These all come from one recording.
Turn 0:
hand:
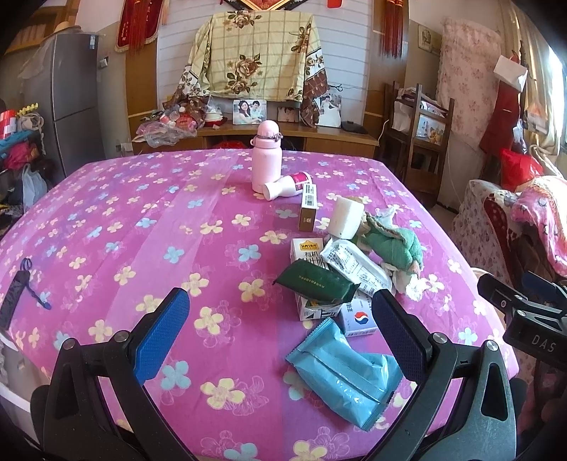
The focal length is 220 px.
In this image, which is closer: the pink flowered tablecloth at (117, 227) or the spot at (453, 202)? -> pink flowered tablecloth at (117, 227)
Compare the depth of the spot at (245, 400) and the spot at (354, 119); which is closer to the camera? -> spot at (245, 400)
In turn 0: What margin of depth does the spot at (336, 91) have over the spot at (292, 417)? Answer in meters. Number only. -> 1.28
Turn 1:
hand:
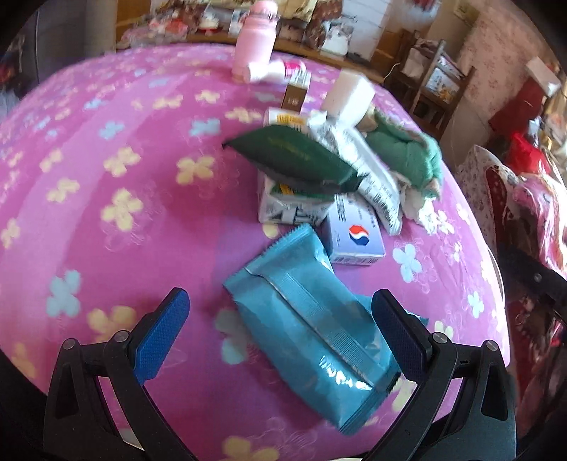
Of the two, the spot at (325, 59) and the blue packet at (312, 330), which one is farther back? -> spot at (325, 59)
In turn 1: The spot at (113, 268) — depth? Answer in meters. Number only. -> 0.11
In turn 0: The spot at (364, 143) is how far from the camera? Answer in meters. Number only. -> 1.39
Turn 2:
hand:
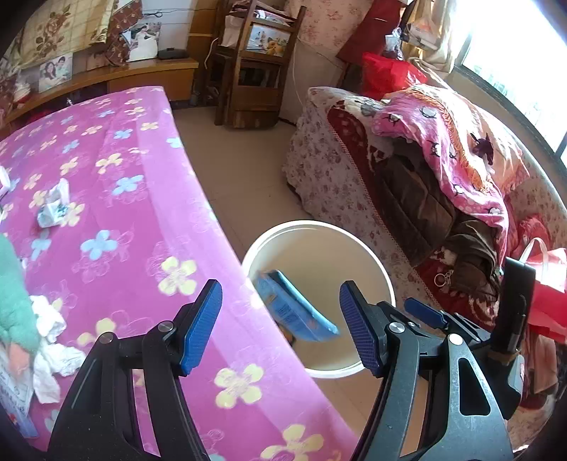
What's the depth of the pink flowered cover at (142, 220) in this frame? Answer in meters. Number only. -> 0.20
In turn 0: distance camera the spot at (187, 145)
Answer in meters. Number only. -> 1.33
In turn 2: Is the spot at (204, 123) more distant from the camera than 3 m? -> No.
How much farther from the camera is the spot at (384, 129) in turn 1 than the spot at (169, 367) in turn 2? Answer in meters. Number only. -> 0.16
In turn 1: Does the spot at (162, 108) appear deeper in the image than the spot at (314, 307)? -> Yes.
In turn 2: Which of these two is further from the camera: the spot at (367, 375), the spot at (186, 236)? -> spot at (367, 375)
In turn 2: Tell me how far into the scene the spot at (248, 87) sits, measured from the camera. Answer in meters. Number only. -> 1.05
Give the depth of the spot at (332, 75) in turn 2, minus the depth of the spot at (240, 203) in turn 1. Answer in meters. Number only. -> 1.01
